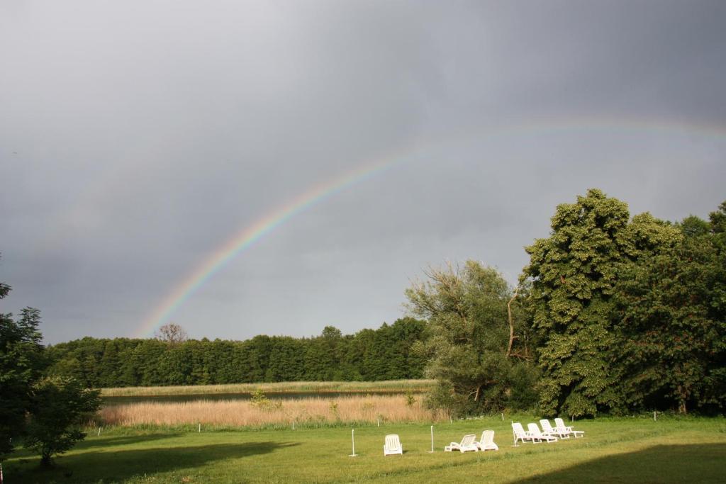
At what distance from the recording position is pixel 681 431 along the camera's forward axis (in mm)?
22219

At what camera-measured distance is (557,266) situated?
3206 centimetres

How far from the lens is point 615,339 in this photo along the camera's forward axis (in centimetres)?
2908

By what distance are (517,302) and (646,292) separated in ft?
44.5

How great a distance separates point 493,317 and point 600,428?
13739 millimetres

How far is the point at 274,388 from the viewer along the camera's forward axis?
7862cm

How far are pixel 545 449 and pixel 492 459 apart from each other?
2856 mm

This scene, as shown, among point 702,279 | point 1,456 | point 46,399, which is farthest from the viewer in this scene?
point 702,279

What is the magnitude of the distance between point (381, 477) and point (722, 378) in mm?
18498

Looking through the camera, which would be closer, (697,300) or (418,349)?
(697,300)

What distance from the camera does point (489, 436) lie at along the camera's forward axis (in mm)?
18891

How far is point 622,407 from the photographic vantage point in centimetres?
2988

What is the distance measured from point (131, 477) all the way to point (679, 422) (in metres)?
23.9

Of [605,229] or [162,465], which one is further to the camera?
[605,229]

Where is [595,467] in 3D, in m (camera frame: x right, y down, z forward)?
(5.96, 5.78, 14.12)

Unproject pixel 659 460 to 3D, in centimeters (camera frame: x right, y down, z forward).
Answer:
(790, 583, 1466)

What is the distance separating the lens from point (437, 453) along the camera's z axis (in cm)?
1864

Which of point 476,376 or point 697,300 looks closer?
point 697,300

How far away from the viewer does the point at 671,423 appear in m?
26.0

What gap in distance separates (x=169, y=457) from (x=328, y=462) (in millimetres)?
6547

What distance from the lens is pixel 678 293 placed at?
2548 centimetres

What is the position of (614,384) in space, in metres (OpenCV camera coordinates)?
(13.62, 7.72, 29.84)

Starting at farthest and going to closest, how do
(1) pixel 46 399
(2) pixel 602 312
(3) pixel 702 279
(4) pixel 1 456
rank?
(2) pixel 602 312
(3) pixel 702 279
(1) pixel 46 399
(4) pixel 1 456
